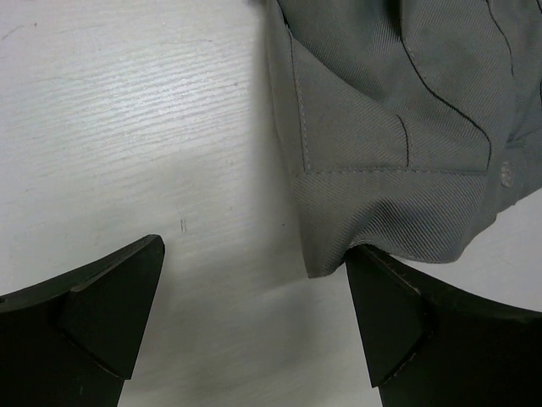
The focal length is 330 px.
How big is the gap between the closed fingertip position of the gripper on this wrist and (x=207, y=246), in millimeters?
35

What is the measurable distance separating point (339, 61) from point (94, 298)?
0.439 ft

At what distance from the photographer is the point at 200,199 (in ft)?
0.564

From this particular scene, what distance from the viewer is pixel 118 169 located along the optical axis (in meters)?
0.162

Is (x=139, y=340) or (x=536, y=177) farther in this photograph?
(x=536, y=177)

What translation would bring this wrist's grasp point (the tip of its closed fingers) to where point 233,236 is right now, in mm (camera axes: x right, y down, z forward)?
(-11, -1, 27)

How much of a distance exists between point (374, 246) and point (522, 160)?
0.139 metres

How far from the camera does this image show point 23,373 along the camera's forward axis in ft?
0.221

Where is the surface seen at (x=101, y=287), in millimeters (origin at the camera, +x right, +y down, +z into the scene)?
(-48, 23, 97)

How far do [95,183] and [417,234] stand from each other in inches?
5.85

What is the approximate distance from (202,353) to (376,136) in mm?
138

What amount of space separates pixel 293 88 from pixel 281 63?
0.014 metres

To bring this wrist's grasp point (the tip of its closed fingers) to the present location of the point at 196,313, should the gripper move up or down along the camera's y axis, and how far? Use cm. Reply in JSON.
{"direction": "down", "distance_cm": 3.9}

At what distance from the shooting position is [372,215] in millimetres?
133

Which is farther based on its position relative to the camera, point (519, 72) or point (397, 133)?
point (519, 72)

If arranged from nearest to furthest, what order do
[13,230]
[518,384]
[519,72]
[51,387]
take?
[518,384] < [51,387] < [13,230] < [519,72]

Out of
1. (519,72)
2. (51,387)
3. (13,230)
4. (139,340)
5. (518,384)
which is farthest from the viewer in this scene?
(519,72)

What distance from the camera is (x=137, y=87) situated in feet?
0.534

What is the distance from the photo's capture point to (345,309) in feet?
0.636

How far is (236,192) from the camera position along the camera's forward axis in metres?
0.176

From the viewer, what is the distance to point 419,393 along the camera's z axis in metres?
0.080

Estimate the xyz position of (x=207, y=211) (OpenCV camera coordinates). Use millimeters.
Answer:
(-29, 2, 173)

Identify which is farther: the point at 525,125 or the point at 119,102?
the point at 525,125

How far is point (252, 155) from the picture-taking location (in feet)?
0.582

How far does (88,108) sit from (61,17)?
43 mm

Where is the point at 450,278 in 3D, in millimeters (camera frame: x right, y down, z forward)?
(118, 46, 210)

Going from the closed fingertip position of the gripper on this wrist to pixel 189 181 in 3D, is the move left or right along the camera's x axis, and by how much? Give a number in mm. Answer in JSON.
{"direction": "left", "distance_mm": 33}
